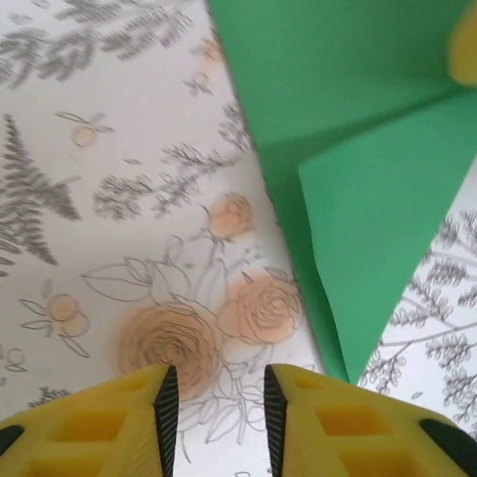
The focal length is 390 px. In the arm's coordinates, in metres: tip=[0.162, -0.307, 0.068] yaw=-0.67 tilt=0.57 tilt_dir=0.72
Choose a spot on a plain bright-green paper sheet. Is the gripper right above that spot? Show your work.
Plain bright-green paper sheet: at (366, 133)
Going straight down, the gripper lands at: (203, 344)
Gap right in the image: about 0.066 m
Gap up in the image: about 0.083 m
Image right, in the arm's axes = (cos(yaw), sin(yaw)) = (cos(-0.67), sin(-0.67)) = (0.784, -0.621)
Image up, in the arm's axes = (-sin(yaw), cos(yaw)) = (0.621, 0.784)
Move = gap right * image right + gap up * image up = 0.066 * (0.784, -0.621) + 0.083 * (0.621, 0.784) = (0.103, 0.024) m
New position = tip + move = (0.162, -0.307) + (0.103, 0.024) = (0.265, -0.283) m
Length of the move = sqrt(0.103^2 + 0.024^2) = 0.106 m
Lined up (within 0.02 m)? 0.106 >= 0.02, so no
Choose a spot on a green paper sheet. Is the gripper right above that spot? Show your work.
Green paper sheet: at (324, 70)
Going straight down, the gripper lands at: (203, 344)
Gap right in the image: about 0.051 m
Gap up in the image: about 0.112 m
Image right, in the arm's axes = (cos(yaw), sin(yaw)) = (cos(-0.67), sin(-0.67)) = (0.784, -0.621)
Image up, in the arm's axes = (-sin(yaw), cos(yaw)) = (0.621, 0.784)
Move = gap right * image right + gap up * image up = 0.051 * (0.784, -0.621) + 0.112 * (0.621, 0.784) = (0.110, 0.056) m
New position = tip + move = (0.162, -0.307) + (0.110, 0.056) = (0.272, -0.251) m
Length of the move = sqrt(0.110^2 + 0.056^2) = 0.123 m
Lined up (within 0.02 m)? 0.123 >= 0.02, so no
